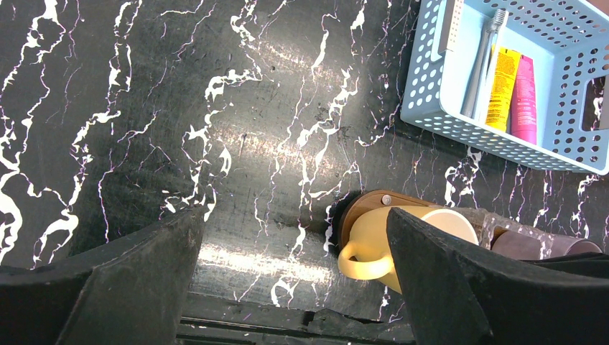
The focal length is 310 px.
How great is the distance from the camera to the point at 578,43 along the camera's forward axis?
0.456 m

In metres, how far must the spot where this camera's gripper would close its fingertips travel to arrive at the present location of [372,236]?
0.157

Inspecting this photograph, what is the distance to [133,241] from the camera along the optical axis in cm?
9.7

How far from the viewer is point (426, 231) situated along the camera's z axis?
10.7cm

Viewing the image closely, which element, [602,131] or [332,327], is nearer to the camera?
[332,327]

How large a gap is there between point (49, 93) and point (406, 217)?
0.309 metres

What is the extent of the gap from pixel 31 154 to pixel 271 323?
0.927ft

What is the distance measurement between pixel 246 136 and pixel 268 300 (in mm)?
176

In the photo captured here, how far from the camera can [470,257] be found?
0.084 metres

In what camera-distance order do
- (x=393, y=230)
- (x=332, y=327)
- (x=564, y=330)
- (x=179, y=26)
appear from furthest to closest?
1. (x=332, y=327)
2. (x=179, y=26)
3. (x=393, y=230)
4. (x=564, y=330)

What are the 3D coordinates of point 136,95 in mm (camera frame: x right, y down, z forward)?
(-153, -75, 290)

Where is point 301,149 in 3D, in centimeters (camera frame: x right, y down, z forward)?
(0.3, -2.9, 34.6)

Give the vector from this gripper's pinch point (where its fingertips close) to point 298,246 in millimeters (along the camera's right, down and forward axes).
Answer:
(2, 60, 194)

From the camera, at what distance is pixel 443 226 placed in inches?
10.05

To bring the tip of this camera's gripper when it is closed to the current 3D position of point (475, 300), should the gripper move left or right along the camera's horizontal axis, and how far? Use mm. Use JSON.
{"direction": "right", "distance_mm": 46}

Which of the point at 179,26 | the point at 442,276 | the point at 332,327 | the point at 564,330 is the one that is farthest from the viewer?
the point at 332,327

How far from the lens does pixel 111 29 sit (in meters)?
0.283

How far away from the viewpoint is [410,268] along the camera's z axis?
119 millimetres

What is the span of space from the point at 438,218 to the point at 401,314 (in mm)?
198

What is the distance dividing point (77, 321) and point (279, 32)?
333 mm

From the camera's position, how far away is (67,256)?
10.63 inches

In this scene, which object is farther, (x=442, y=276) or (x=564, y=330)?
(x=442, y=276)

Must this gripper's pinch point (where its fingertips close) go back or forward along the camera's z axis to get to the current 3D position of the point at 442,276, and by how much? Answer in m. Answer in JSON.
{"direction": "back", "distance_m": 0.057}

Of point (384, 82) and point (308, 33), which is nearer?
point (308, 33)

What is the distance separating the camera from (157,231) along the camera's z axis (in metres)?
0.105

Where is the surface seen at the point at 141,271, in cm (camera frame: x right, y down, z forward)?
(-4.6, 2.8, 9.1)

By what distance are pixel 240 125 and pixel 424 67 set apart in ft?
0.719
